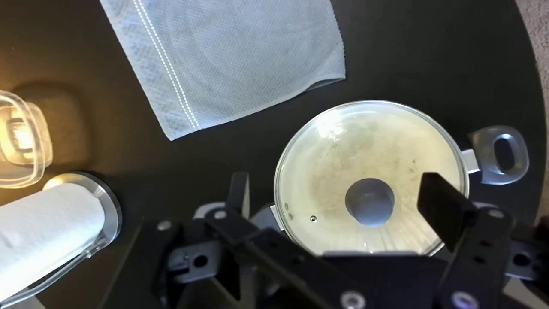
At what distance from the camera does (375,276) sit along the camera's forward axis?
0.088 metres

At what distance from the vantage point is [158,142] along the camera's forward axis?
579 mm

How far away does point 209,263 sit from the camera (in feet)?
0.380

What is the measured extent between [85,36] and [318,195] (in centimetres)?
49.3

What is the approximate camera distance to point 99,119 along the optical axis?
0.587 meters

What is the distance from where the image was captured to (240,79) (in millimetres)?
523

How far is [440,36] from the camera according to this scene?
464 millimetres

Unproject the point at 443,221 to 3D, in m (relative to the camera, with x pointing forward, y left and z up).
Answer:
(0.139, -0.074, -0.029)

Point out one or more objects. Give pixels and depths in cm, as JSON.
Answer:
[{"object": "knob", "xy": [369, 201], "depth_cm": 41.7}, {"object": "short loop handle", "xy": [499, 154], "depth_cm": 42.6}]

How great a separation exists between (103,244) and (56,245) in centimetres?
13.7

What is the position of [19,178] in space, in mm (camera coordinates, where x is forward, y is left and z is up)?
(599, 488, -44)

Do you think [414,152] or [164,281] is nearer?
[164,281]

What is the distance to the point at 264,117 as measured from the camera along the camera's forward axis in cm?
53.6

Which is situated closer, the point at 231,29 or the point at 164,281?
the point at 164,281

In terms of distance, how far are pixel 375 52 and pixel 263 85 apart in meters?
0.182

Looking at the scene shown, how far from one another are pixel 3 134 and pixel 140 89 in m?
0.283

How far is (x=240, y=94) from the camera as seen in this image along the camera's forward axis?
1.739 ft

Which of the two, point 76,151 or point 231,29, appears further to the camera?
point 76,151
